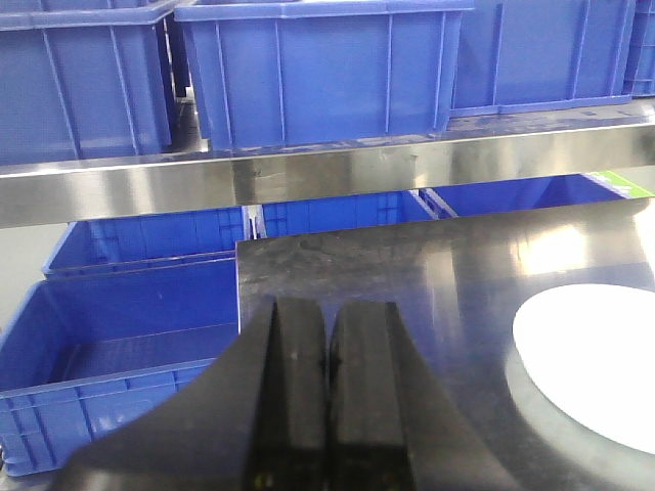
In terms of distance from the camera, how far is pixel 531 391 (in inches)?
14.86

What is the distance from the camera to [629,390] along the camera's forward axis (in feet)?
1.23

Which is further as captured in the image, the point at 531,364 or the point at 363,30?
the point at 363,30

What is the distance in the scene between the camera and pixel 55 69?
549 millimetres

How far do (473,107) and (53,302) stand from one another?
0.91 meters

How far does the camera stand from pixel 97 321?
1.11 meters

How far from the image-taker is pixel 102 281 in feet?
3.54

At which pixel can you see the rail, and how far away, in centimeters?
(306, 178), 58.9 centimeters

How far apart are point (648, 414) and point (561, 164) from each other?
356mm

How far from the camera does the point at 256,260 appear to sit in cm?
56.3

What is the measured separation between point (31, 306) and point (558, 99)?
3.308 feet

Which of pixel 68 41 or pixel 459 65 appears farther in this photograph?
pixel 459 65

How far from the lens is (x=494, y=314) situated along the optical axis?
461 millimetres

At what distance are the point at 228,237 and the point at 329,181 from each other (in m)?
0.99

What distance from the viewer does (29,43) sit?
0.54m

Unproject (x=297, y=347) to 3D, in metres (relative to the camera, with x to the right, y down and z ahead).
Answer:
(-0.003, 0.025, 0.101)

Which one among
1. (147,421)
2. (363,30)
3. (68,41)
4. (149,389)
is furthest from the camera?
(149,389)

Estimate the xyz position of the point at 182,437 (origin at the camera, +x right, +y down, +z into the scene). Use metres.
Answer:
(-0.017, 0.027, 0.065)

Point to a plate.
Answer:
(593, 368)
